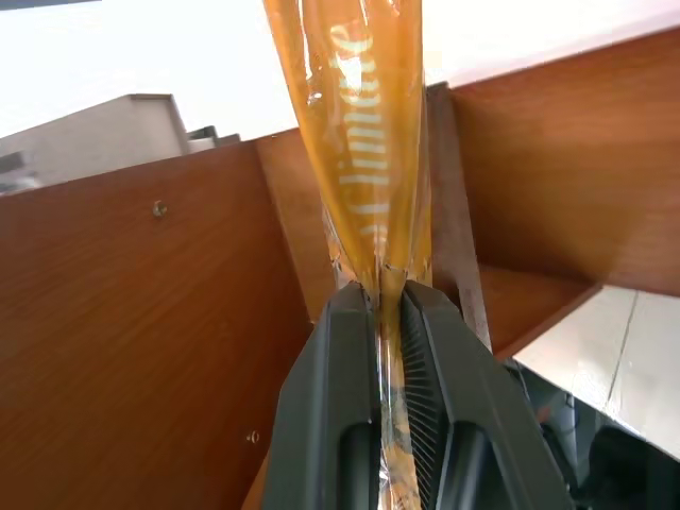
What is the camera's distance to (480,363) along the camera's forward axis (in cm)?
6.9

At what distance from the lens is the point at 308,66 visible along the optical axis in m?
0.086

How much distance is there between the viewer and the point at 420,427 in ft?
0.236

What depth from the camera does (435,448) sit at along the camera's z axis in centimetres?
6.5

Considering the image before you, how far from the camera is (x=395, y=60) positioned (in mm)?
83

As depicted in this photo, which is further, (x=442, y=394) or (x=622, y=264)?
(x=622, y=264)

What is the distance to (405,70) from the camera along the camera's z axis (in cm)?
8.3

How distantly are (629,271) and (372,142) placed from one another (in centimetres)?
30.0

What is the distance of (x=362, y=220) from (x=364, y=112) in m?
0.022

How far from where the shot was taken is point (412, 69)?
0.084 m

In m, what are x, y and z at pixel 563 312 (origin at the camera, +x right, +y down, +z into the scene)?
(0.134, 0.033, 0.249)

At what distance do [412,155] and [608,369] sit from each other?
0.365 meters

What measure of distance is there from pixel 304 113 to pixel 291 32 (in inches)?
0.64

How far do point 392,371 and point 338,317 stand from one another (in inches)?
0.88

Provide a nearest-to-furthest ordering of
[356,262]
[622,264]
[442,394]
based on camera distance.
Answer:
[442,394], [356,262], [622,264]

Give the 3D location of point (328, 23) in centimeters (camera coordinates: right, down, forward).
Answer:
(-0.2, -4.7, 8.4)

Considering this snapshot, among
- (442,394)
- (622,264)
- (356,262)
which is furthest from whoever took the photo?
(622,264)

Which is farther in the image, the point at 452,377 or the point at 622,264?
the point at 622,264

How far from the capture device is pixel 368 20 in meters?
0.083

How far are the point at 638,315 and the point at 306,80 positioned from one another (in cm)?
33.5

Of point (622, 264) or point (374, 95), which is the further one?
point (622, 264)

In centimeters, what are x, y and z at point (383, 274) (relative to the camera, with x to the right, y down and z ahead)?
(0.9, 0.4, 8.9)

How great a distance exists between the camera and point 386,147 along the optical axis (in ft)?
0.279
